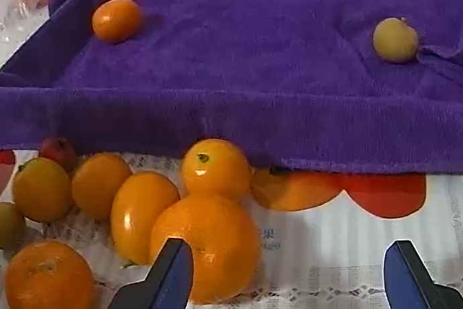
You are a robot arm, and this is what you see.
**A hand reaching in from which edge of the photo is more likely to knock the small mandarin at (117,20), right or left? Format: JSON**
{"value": "left"}

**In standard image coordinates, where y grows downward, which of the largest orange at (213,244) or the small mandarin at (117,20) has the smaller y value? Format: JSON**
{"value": "the small mandarin"}

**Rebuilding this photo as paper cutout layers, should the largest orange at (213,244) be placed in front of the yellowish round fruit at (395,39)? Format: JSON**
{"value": "yes"}

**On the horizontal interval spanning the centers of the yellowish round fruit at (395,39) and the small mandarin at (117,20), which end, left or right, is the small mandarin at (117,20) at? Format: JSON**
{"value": "left"}

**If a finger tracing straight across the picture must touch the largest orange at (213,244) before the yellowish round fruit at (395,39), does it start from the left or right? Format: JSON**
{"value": "left"}

